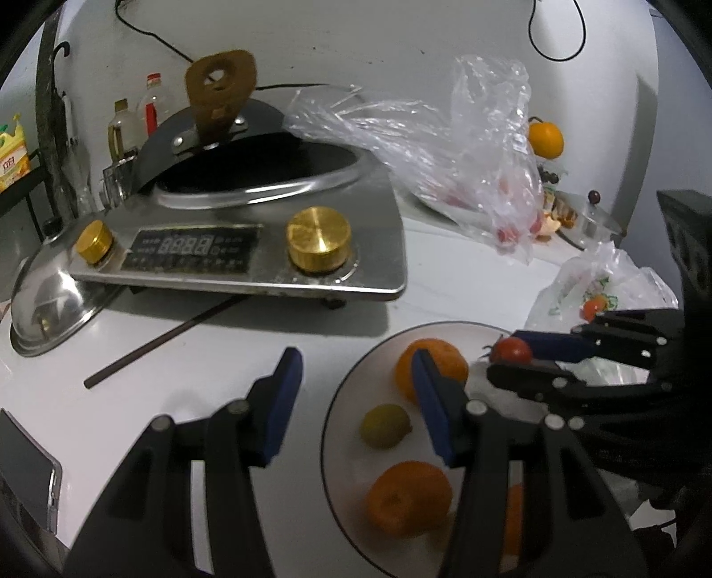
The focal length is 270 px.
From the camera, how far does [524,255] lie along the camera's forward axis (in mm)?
328

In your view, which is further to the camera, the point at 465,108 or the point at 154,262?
the point at 465,108

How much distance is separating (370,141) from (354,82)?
272 mm

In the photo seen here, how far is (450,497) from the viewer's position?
0.09m

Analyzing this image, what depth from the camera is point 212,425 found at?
65 millimetres

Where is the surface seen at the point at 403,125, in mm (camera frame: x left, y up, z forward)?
(-74, 244, 355)

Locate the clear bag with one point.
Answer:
[467, 147]

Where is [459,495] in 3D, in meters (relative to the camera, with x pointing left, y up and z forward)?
(-0.060, -0.120, 0.115)

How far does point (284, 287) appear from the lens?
0.536 feet

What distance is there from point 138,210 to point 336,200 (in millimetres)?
210

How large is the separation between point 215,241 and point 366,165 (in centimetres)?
19.6

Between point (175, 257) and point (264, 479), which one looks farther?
point (175, 257)

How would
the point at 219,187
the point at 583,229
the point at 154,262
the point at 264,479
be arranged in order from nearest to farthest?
the point at 264,479 → the point at 154,262 → the point at 219,187 → the point at 583,229

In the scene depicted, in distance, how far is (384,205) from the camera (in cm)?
22.3

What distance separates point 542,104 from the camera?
453 millimetres

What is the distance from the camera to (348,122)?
307mm

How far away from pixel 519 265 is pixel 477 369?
0.21 meters

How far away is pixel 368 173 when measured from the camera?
0.28 metres
